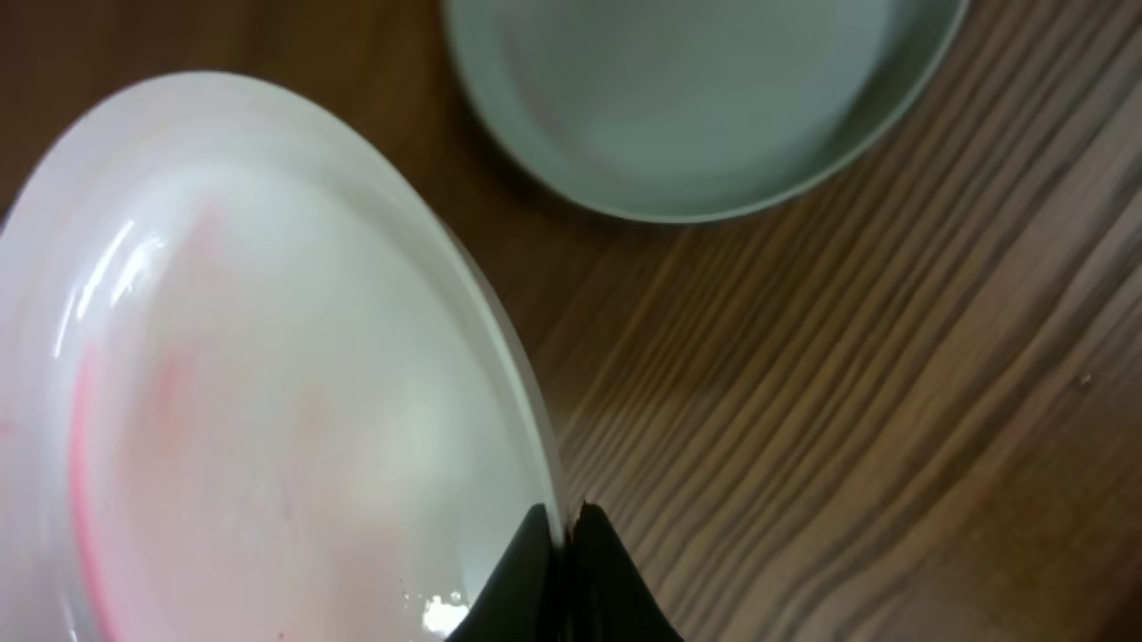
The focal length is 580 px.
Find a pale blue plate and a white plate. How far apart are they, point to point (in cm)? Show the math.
Pale blue plate: at (716, 90), depth ≈ 22.8 cm
White plate: at (268, 357), depth ≈ 13.1 cm
Offset across the image ≈ 16.1 cm
Depth offset = 22.8 - 13.1 = 9.7 cm
Distance = sqrt(offset across the image^2 + depth offset^2) = sqrt(16.1^2 + 9.7^2) = 18.8 cm
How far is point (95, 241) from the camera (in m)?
0.143
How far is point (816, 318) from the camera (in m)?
0.225
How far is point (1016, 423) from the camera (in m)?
0.210
